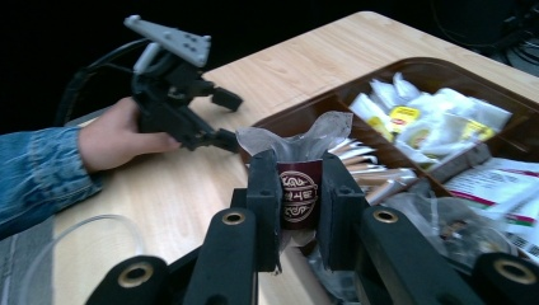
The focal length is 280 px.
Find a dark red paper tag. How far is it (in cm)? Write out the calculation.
Position in the image: (300, 174)
Endpoints: (299, 163), (303, 227)
Span in the image = sqrt((303 - 299)^2 + (227 - 163)^2) = 64 px
Physical span ≈ 2.1 cm
Depth = focal length * physical span / span in the image = 280 * 2.1 / 64 = 9.2 cm
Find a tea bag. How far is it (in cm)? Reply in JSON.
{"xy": [300, 149], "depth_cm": 10.1}
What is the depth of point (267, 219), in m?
0.077
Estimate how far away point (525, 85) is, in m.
0.351
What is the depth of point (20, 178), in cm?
26.9
